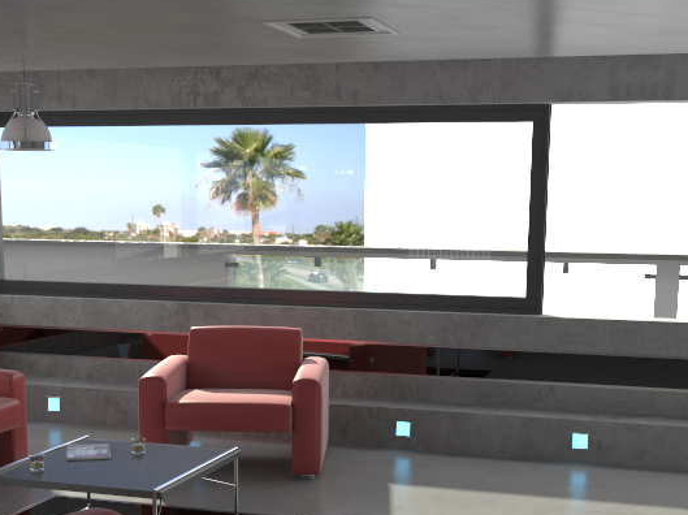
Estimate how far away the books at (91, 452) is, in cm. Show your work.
Edge pixels: (66, 452), (110, 451)
Real span ~ 24.0 cm
Apparent span = sqrt((110 - 66)**2 + (452 - 451)**2) = 44 px
Focal length ~ 1150 px
Distance = focal length * real span / apparent span = 1150 * 24.0 / 44 = 627.3 cm
